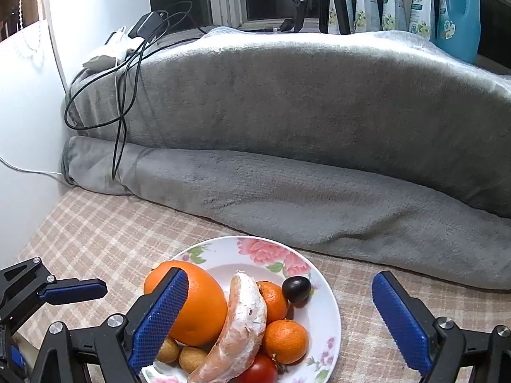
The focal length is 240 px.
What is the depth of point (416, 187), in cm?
20.6
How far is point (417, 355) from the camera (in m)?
0.060
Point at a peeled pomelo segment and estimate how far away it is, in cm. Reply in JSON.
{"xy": [238, 337], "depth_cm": 13.9}
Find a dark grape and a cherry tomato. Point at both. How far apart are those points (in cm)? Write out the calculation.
Dark grape: pixel (295, 288), depth: about 18.4 cm
Cherry tomato: pixel (259, 373), depth: about 13.9 cm
Gap in the image plane: about 6.0 cm
Depth gap = 18.4 - 13.9 = 4.5 cm
Total distance = sqrt(gap in the image plane^2 + depth gap^2) = sqrt(6.0^2 + 4.5^2) = 7.5 cm
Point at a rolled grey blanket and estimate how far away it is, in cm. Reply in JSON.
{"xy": [315, 155], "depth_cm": 24.4}
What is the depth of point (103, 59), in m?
0.275
